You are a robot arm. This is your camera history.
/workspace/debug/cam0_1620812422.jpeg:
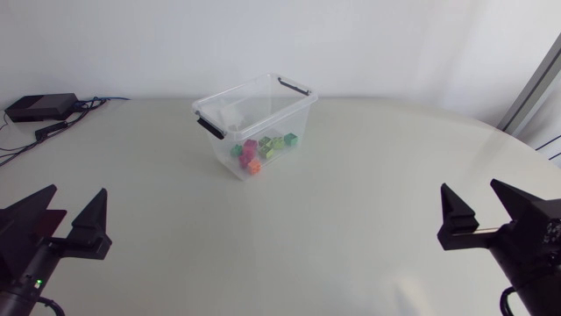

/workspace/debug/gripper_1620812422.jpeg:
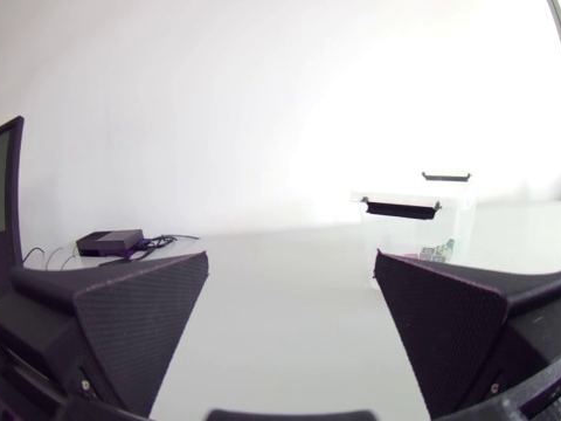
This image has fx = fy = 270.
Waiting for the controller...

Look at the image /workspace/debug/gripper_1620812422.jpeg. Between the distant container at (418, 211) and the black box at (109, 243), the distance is 32.3 inches.
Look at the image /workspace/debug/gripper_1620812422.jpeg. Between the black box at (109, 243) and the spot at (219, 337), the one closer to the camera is the spot at (219, 337).
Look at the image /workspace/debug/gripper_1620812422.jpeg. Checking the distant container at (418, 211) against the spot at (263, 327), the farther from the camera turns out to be the spot at (263, 327).
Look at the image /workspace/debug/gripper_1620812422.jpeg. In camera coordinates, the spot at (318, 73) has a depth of 27.4 inches.
